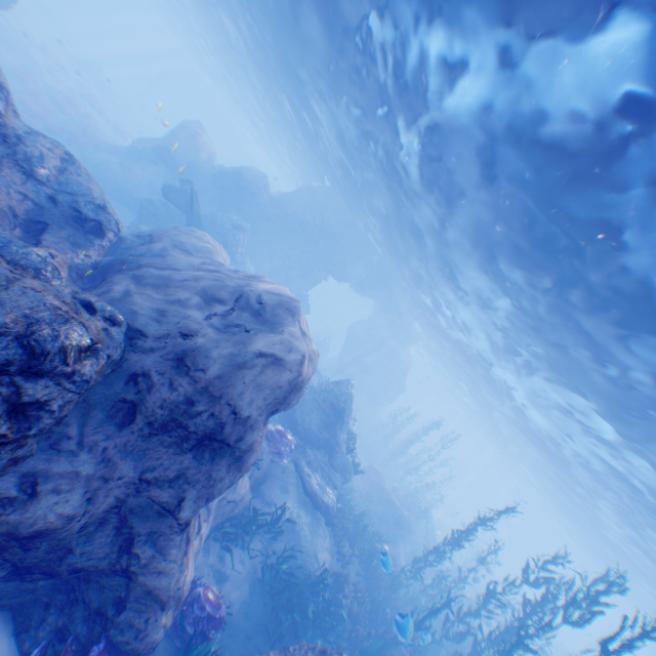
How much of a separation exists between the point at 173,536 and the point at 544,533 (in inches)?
3340

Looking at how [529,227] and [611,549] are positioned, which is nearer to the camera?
[529,227]

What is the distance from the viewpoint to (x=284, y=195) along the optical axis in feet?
91.6

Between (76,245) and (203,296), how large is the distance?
10.1 feet

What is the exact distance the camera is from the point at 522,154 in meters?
8.66

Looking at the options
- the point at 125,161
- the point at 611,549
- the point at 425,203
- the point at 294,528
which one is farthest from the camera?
the point at 611,549

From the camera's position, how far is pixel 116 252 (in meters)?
10.4

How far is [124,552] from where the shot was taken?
4.90 meters

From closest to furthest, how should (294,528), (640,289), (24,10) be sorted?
1. (640,289)
2. (294,528)
3. (24,10)

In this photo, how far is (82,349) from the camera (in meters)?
3.73

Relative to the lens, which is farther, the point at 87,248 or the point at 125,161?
the point at 125,161

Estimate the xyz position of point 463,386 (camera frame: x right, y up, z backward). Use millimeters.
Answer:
(15437, -6699, -37281)

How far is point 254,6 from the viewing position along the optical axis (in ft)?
57.3

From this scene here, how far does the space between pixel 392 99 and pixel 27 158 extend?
11.3 m

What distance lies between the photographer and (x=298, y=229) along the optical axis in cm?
2853

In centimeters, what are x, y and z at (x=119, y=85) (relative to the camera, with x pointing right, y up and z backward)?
(-3814, 4432, -5997)

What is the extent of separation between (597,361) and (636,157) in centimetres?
806

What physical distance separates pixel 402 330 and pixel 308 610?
104ft

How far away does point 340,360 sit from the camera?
42.6m

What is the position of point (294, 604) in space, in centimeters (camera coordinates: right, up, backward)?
(-99, -824, -978)

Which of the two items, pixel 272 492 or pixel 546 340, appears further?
pixel 546 340

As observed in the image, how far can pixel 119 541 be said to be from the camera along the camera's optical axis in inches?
193

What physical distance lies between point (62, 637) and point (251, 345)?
510 centimetres
